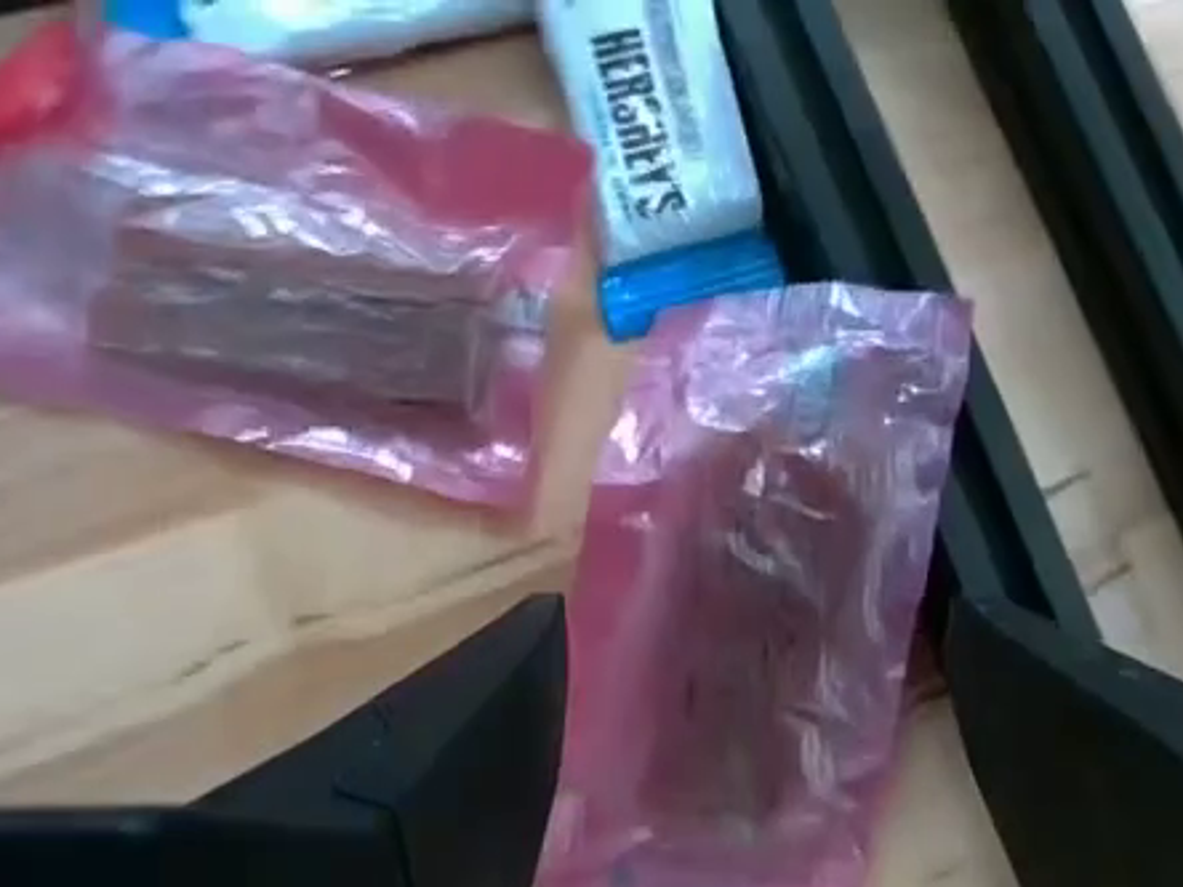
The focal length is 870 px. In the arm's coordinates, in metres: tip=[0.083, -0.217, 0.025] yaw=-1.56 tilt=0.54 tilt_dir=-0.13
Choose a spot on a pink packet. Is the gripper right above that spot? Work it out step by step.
Pink packet: at (750, 613)
Spot straight below the gripper: (742, 627)
Offset right in the picture ≈ 0.001 m
Offset up in the picture ≈ 0.002 m
Picture right, in the arm's axes = (cos(yaw), sin(yaw)) = (cos(-1.56), sin(-1.56)) = (0.011, -1.000)
Picture up, in the arm's axes = (-sin(yaw), cos(yaw)) = (1.000, 0.011)
Move = offset right × picture right + offset up × picture up = 0.001 × (0.011, -1.000) + 0.002 × (1.000, 0.011) = (0.002, -0.001) m
Target = tip + move = (0.083, -0.217) + (0.002, -0.001) = (0.085, -0.218) m
Length of the move = √(0.002² + (-0.001)²) = 0.002 m
Lined up (within 0.02 m)? 0.002 < 0.02, so yes
